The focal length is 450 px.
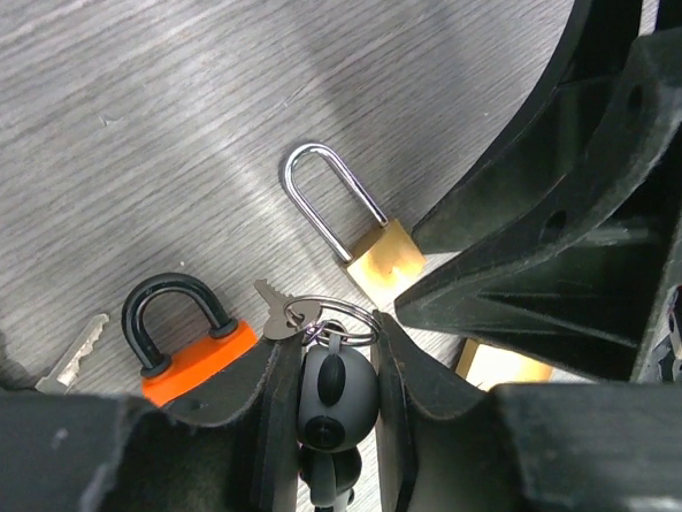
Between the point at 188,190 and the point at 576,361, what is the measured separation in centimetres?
13.9

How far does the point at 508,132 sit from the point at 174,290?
4.89 inches

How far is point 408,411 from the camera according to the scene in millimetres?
72

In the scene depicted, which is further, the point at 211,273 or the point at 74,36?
the point at 211,273

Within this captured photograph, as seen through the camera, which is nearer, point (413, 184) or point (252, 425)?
point (252, 425)

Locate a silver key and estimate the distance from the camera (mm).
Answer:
[276,307], 140 mm

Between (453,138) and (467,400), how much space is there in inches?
5.90

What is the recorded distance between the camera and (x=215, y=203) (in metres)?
0.160

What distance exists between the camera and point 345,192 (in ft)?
0.597

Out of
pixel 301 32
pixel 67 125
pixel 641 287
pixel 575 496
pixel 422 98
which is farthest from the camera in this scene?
pixel 422 98

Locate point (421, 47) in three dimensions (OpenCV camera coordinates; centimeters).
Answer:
(3.2, -8.4, 18.1)

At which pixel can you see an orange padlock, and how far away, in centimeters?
(192, 348), 16.1 centimeters

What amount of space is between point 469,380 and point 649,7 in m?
0.208

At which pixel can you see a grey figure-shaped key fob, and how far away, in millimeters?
(338, 394), 109 millimeters

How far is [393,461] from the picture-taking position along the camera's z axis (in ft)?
0.272

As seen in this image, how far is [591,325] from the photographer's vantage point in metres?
0.126

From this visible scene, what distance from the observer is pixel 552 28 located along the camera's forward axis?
0.209m

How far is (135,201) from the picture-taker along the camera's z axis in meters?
0.148

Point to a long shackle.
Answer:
(359, 232)

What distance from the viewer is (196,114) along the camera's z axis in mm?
150

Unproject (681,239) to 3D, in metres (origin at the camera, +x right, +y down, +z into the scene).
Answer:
(0.068, -0.003, 0.088)
